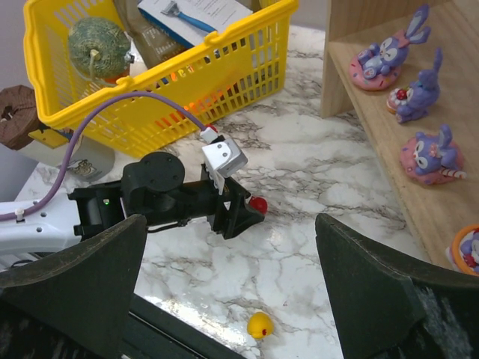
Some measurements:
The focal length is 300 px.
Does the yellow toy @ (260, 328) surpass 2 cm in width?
Yes.
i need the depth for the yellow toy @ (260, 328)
464 mm.
